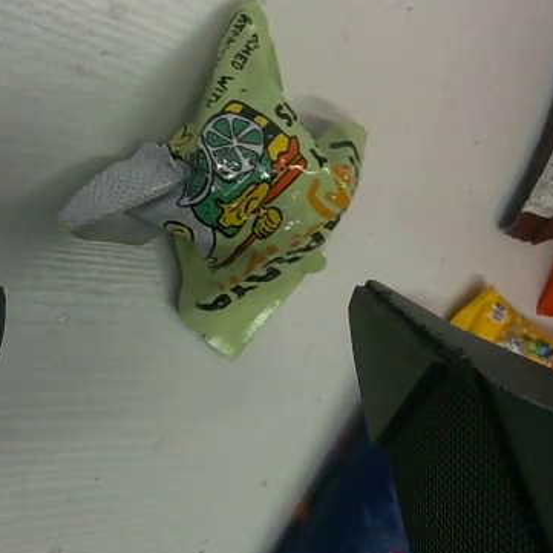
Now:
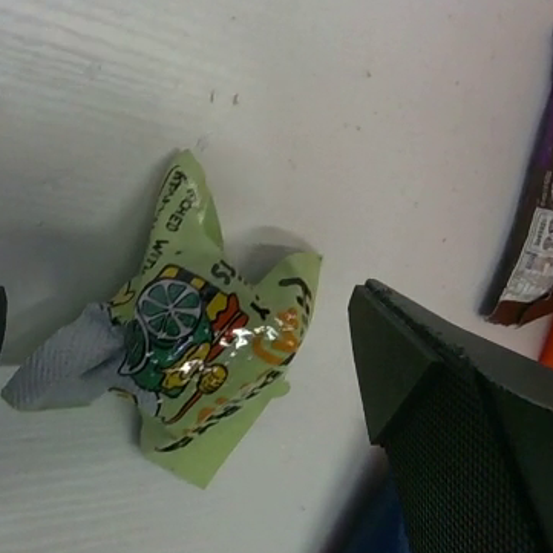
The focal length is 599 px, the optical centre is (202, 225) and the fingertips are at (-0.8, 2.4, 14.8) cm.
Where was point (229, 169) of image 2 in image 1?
[288, 25]
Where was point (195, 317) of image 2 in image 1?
[258, 155]
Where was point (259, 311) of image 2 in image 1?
[318, 158]
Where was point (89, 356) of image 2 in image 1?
[147, 188]
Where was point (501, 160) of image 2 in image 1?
[536, 68]
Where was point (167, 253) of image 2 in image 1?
[232, 89]
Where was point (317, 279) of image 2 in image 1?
[363, 152]
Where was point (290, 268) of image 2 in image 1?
[341, 133]
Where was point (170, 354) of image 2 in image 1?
[231, 188]
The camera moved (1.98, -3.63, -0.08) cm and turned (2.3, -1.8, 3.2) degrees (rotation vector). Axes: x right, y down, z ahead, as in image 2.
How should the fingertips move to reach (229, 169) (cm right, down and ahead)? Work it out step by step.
In image 1: (288, 25)
Lens distortion: small
Corrected for the turn = (288, 25) rotated by (-2.3, 1.8, -3.2) degrees = (296, 46)
Disparity in y = 46 - 169 = -123 px
Pixels from centre = 46 - 225 = -179 px
Depth = (focal length · move down - pixels from centre · move ahead) / disparity = (599 · (-3.63) - (-179) · (-0.08)) / (-123) = (-2174.37 - 14.32) / (-123) = -2188.69 / (-123) = 17.8 cm
Right of the camera = (x - centre x) · depth / focal length = (229 - 202) · 17.8 / 599 = 0.8 cm
Down from the camera = (y - centre y) · depth / focal length = (169 - 225) · 17.8 / 599 = -1.7 cm
From the fingertips = (right, down, depth) - fingertips = (0.8, -1.7, 17.8) - (-0.8, 2.4, 14.8) = (1.6, -4.1, 3.0) cm
Between the fingers? no
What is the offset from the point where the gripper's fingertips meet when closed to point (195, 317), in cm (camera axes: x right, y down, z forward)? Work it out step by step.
In image 1: (258, 155)
Lens distortion: small
Corrected for the turn = (258, 155) rotated by (-2.3, 1.8, -3.2) degrees = (273, 176)
Disparity in y = 176 - 317 = -141 px
Pixels from centre = 176 - 225 = -49 px
Depth = (focal length · move down - pixels from centre · move ahead) / disparity = (599 · (-3.63) - (-49) · (-0.08)) / (-141) = (-2174.37 - 3.92) / (-141) = -2178.29 / (-141) = 15.4 cm
Right of the camera = (x - centre x) · depth / focal length = (195 - 202) · 15.4 / 599 = -0.2 cm
Down from the camera = (y - centre y) · depth / focal length = (317 - 225) · 15.4 / 599 = 2.4 cm
From the fingertips = (right, down, depth) - fingertips = (-0.2, 2.4, 15.4) - (-0.8, 2.4, 14.8) = (0.6, 0.0, 0.6) cm
Between the fingers? yes
